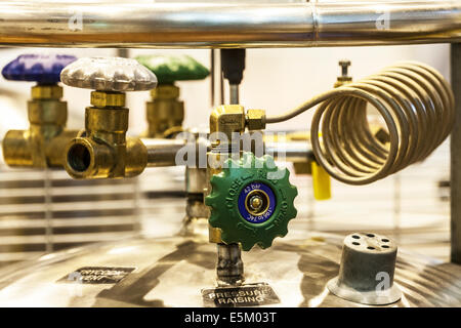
1. Ignoring perspective, which is bigger, the brass fitting at [216, 158] or the label plate at [240, 296]?
brass fitting
2. What's the camera depth reading for the brass fitting at [216, 158] in inches? Digits only.
28.3
3. From the label plate at [240, 296], how far is the brass fitting at [216, 158] in inches? Digits only.
5.1
